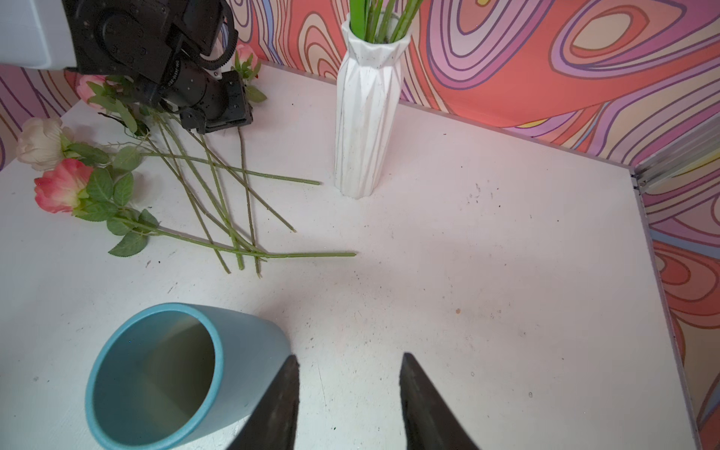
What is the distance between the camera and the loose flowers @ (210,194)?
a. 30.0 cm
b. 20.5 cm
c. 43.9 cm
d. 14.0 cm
c. 43.9 cm
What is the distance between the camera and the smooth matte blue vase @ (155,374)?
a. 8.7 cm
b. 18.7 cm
b. 18.7 cm
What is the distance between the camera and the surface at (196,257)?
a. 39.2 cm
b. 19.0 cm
a. 39.2 cm
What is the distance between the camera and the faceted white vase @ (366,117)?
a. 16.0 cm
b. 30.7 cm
b. 30.7 cm
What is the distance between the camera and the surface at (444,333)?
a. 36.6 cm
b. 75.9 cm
a. 36.6 cm
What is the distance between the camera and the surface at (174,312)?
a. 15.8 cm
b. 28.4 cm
a. 15.8 cm
